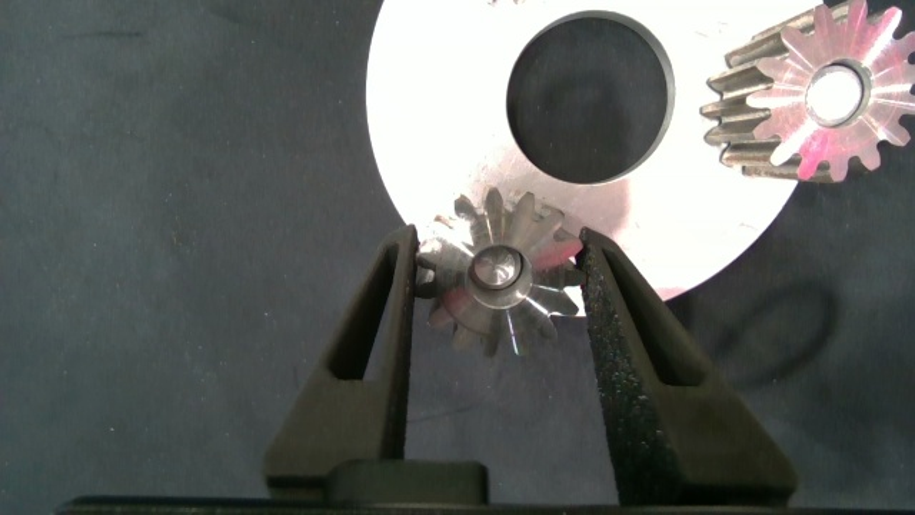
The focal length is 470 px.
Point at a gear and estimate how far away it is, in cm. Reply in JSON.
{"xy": [496, 272], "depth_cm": 11.2}
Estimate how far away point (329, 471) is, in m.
0.064
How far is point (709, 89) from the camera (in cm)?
13.8
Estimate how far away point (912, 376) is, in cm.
16.1
